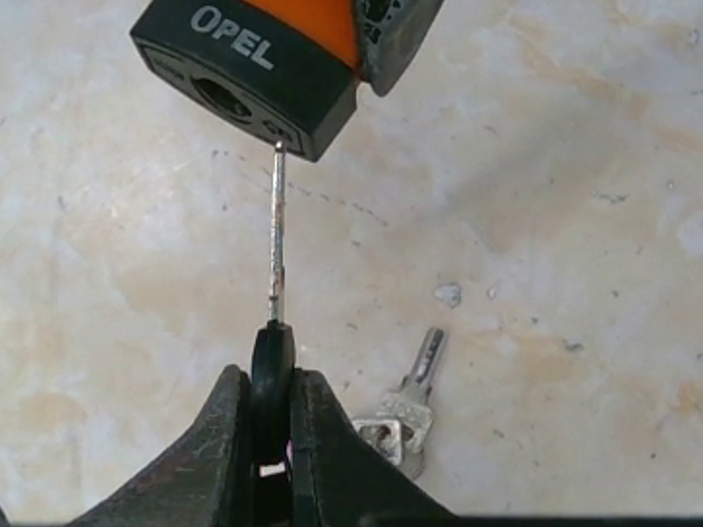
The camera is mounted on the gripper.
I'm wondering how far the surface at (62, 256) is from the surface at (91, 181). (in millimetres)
30
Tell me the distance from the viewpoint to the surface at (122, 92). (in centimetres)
28.2
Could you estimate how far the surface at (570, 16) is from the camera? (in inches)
11.2
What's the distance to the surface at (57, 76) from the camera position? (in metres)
0.284
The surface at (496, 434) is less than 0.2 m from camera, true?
no
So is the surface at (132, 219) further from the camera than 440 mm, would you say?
no
